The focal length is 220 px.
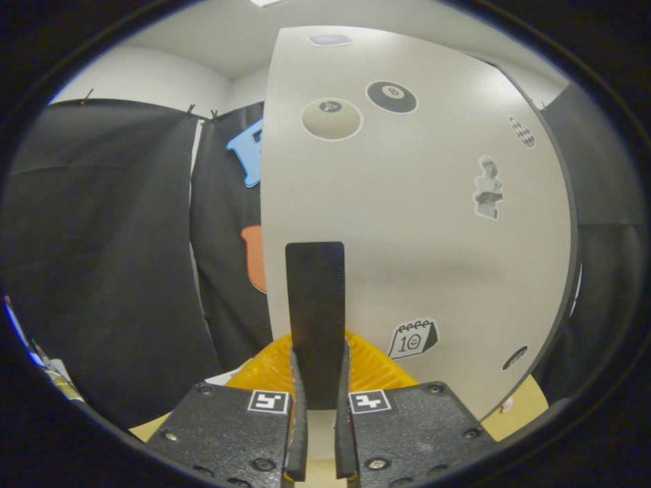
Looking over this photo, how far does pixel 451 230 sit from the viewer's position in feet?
0.530

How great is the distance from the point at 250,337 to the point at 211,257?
43.6 centimetres

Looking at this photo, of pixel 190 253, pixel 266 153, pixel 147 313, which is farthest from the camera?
pixel 190 253

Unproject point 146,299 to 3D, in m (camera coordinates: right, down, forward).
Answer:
(-0.744, 0.256, 0.677)

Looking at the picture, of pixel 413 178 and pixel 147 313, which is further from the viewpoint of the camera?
pixel 147 313

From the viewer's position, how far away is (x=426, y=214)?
0.160 m

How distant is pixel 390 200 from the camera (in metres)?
0.159

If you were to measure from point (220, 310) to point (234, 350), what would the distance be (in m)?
0.237

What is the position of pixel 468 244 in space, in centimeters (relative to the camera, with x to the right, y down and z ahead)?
(12.2, -0.1, 16.2)

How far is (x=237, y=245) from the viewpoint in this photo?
0.842 m

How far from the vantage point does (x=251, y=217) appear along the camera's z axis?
824mm

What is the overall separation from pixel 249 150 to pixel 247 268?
57.2 cm

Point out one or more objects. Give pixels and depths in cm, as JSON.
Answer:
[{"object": "black handle", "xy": [316, 318], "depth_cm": 12.0}, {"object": "cabinet door", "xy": [418, 224], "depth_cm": 16.0}]

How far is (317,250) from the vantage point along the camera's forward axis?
12.2 centimetres

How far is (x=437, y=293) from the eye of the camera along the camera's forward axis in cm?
16.3

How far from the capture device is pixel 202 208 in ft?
2.939

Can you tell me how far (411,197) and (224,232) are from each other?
85.5cm

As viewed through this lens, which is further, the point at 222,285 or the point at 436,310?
the point at 222,285
